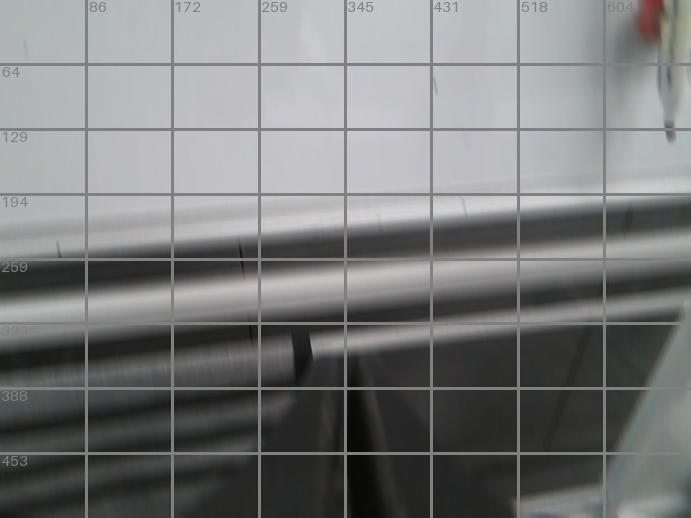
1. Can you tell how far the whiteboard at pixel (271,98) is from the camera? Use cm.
23.1
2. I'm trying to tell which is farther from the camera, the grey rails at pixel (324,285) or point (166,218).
grey rails at pixel (324,285)
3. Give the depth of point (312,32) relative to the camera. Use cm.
22.2
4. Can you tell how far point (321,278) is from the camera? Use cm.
29.9
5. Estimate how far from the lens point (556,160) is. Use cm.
29.3
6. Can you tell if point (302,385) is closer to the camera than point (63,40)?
yes
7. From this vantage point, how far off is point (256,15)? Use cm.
21.6
